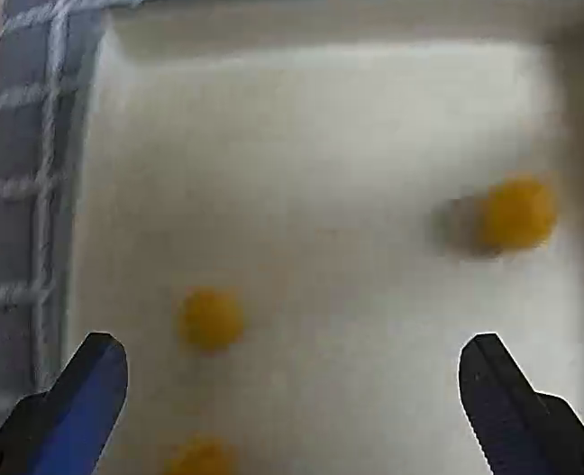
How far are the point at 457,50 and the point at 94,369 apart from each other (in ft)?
0.56

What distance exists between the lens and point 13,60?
0.729 feet

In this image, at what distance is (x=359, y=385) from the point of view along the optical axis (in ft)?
0.57

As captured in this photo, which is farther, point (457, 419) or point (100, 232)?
point (100, 232)

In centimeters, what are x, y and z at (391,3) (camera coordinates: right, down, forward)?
(3.5, -8.2, 18.0)

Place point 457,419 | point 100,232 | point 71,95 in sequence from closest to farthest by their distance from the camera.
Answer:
point 457,419 → point 100,232 → point 71,95

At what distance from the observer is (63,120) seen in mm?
211

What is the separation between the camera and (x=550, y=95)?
189mm

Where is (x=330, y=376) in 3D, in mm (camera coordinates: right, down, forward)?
(12, 45, 175)

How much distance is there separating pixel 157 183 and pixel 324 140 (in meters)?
0.06

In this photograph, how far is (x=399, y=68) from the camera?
0.20m

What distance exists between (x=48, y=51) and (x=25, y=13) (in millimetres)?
31

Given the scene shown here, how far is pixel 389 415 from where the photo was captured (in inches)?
6.66

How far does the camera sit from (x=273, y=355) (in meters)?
0.18

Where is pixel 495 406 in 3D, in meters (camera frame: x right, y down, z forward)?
(0.037, 0.031, 0.093)

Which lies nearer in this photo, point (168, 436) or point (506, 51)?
point (168, 436)

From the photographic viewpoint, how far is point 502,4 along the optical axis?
17.8 centimetres

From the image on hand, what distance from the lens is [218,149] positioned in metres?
0.20

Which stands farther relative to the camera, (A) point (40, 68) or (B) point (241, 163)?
(A) point (40, 68)

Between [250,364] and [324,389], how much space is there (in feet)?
0.08

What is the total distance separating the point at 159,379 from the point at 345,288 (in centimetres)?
7.0

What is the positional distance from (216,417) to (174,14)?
0.14 metres

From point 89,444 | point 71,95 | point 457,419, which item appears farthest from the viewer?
point 71,95
